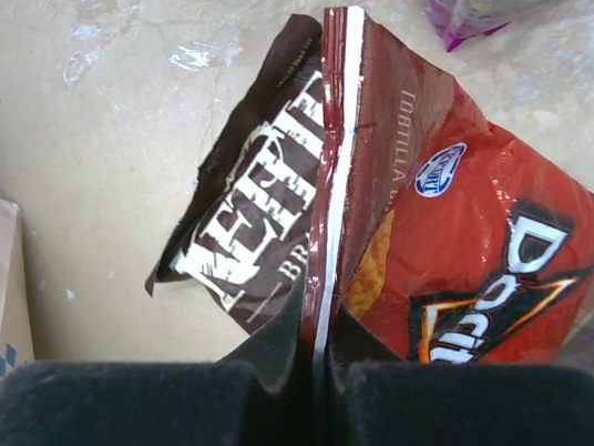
i need the depth for pixel 7,184 About 30.8 cm.
Does pixel 546,266 lie farther from the camera than pixel 360,407? Yes.
For this photo, is pixel 162,302 or pixel 211,199 closer to the camera? Pixel 211,199.
Depth of pixel 583,26 from the viewer? About 22.3 cm.
What's the camera's distance to pixel 528,266? About 18.2 cm.
